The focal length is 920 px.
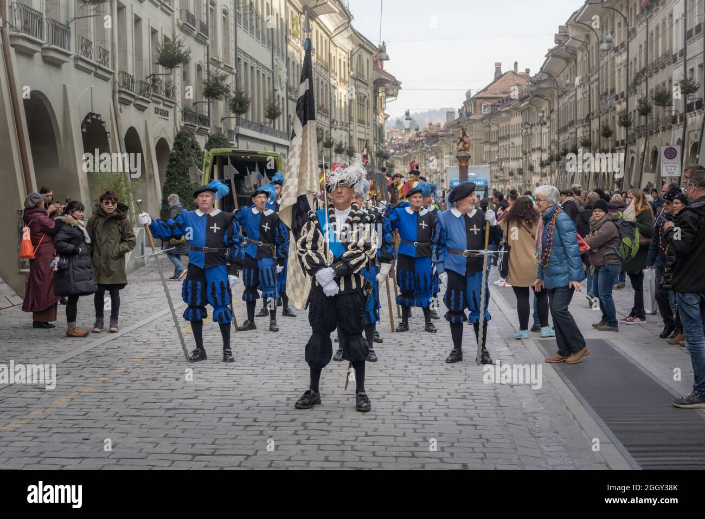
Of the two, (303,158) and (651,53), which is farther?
(651,53)

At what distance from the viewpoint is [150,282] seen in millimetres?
19422

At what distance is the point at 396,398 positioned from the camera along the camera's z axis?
7.98 metres

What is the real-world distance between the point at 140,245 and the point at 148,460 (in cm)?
1694

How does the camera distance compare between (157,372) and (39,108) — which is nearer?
(157,372)

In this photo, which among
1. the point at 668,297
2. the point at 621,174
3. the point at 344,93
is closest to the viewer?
the point at 668,297

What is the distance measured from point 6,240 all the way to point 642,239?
11011 millimetres

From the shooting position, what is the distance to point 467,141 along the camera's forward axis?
4225 cm

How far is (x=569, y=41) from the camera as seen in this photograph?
211 feet

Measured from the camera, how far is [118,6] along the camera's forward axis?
27.0m

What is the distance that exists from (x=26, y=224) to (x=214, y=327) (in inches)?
127

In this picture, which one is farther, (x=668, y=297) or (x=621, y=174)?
(x=621, y=174)

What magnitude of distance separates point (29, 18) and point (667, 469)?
57.1 ft

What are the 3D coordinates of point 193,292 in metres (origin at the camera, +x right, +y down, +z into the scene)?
(-1.69, 0.35, 9.78)

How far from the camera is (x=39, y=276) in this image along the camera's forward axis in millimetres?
12430

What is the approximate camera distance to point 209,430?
680cm

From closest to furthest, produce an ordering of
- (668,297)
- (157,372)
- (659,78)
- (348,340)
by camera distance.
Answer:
(348,340)
(157,372)
(668,297)
(659,78)

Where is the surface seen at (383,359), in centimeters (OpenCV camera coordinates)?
(34, 110, 1007)

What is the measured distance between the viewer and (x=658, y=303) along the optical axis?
1141 centimetres

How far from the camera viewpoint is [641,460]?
6.01m

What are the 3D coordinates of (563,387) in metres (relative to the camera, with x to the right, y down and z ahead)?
(1.92, 1.16, 8.31)

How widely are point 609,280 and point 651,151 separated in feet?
112
